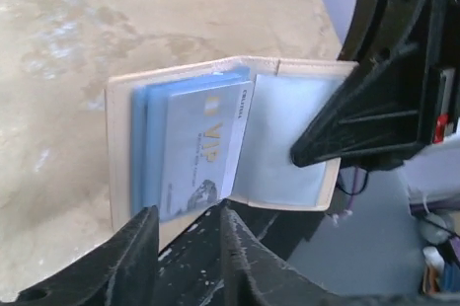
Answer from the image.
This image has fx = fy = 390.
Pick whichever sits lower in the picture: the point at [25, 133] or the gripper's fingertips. the gripper's fingertips
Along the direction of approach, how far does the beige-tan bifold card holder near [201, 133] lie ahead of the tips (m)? 0.069 m
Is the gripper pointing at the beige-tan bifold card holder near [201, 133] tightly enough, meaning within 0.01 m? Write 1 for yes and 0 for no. 0
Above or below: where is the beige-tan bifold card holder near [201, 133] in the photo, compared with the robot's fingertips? above
